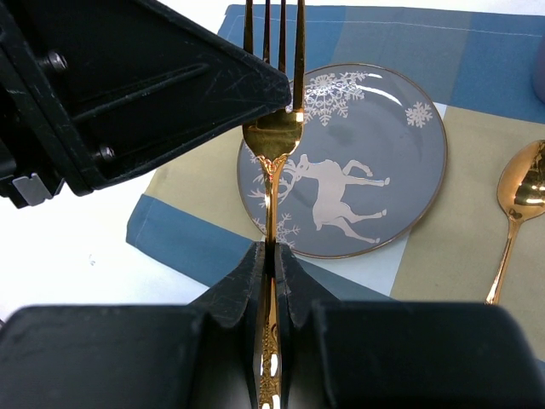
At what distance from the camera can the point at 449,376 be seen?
0.029 meters

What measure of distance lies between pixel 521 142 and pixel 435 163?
0.249 feet

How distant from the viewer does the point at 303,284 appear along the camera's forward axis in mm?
94

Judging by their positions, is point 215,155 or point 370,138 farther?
point 215,155

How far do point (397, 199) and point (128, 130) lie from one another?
262 mm

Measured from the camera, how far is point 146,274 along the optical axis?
0.409 m

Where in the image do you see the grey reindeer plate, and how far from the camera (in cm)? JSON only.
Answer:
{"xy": [358, 162], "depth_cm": 34.4}

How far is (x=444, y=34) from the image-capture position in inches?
13.80

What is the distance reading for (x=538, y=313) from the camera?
0.260 metres

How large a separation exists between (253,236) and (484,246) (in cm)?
21.7

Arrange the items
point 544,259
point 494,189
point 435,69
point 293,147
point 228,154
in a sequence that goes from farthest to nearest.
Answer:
point 228,154 > point 435,69 > point 494,189 > point 544,259 > point 293,147

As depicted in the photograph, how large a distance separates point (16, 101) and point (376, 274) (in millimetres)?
291

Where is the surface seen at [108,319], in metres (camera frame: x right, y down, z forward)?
(-0.016, 0.012, 0.033)

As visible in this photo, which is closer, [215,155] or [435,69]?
[435,69]

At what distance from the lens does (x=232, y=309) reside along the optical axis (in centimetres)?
7.6

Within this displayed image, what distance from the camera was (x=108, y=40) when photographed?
0.102 meters

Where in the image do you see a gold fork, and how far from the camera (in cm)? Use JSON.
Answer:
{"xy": [272, 128], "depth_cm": 14.1}

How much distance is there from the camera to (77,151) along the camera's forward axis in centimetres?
10.3

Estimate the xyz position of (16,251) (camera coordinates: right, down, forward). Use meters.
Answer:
(-0.389, 0.075, 0.510)
